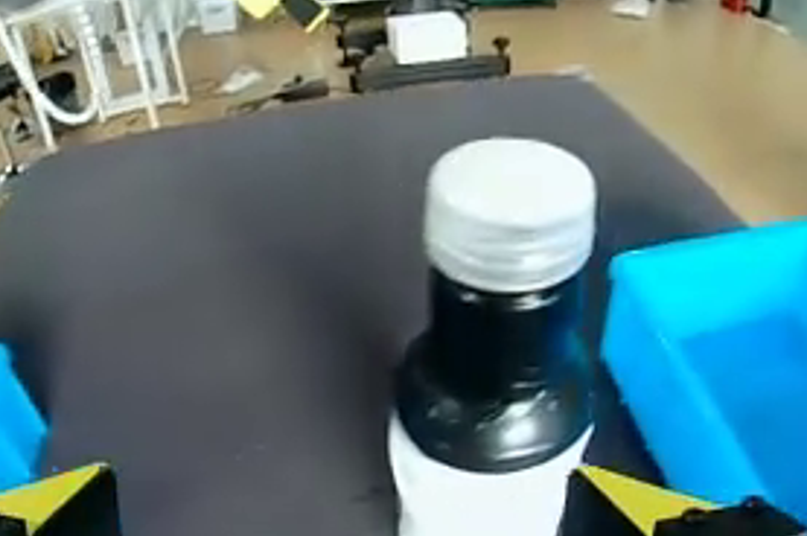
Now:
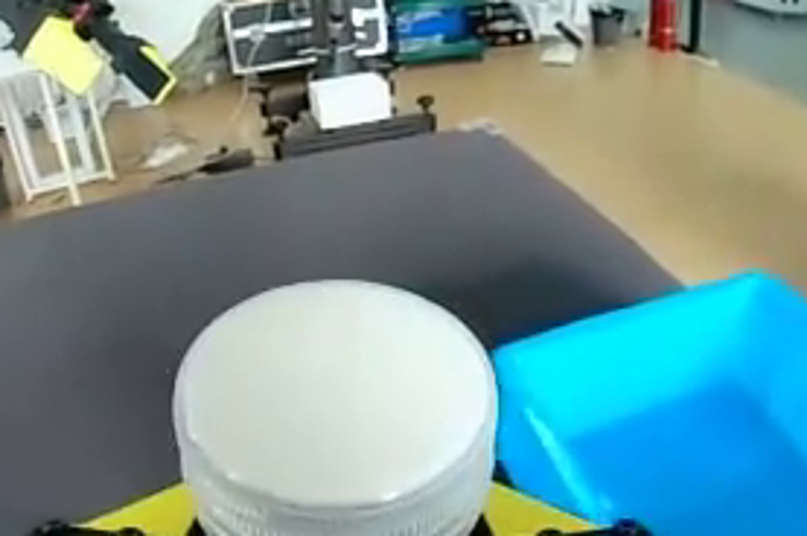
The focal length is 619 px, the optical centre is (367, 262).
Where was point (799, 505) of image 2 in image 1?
out of view
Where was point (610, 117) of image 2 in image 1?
[680, 73]
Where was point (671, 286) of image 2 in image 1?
[744, 226]
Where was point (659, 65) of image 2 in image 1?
[730, 26]
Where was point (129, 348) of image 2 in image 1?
[265, 250]
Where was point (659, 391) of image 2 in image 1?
[733, 314]
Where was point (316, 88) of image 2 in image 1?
[394, 24]
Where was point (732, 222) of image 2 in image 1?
[793, 188]
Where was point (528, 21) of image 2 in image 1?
out of view
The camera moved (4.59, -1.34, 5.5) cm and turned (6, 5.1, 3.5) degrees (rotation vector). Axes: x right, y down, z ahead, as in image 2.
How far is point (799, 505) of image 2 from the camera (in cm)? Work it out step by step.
Match in image 1: out of view, so can't triangulate
Estimated depth: about 23.1 cm
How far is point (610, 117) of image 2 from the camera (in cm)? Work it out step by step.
Match in image 1: (680, 73)
Lens distortion: too large to triangulate
Estimated depth: about 282.6 cm
